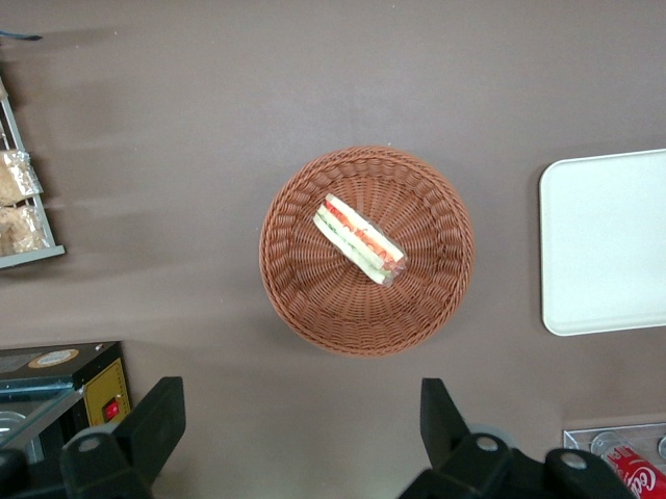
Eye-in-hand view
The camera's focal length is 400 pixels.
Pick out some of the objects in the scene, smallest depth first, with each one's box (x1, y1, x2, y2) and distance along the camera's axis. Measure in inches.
wrapped sandwich: [313, 194, 407, 286]; 20.3 in
packaged bread: [0, 150, 42, 206]; 22.0 in
red soda can: [590, 431, 666, 499]; 22.5 in
packaged bread: [0, 205, 50, 254]; 22.6 in
white tray: [540, 150, 666, 336]; 23.3 in
brown wicker basket: [260, 147, 473, 357]; 24.0 in

